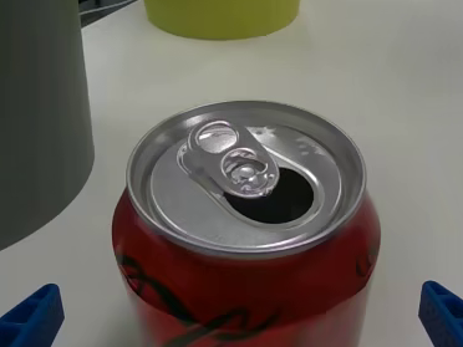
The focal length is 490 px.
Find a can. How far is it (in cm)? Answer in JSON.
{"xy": [247, 268], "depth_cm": 10.1}
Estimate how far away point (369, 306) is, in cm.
23.2
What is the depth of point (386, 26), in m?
0.486
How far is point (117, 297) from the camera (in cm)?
23.4
